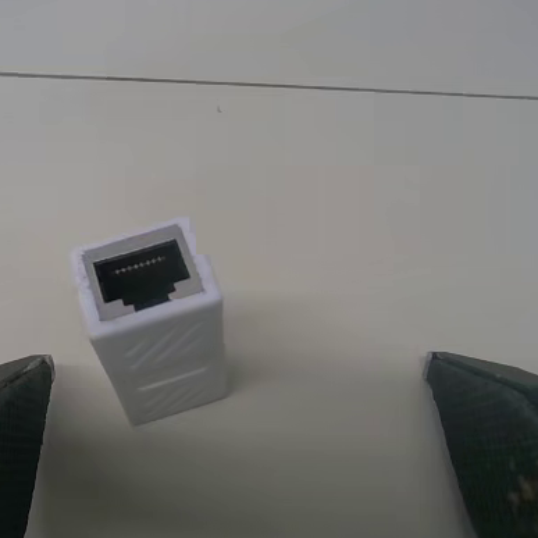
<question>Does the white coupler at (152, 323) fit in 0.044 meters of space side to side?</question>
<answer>Yes</answer>
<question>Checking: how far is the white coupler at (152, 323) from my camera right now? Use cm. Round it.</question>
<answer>8</answer>
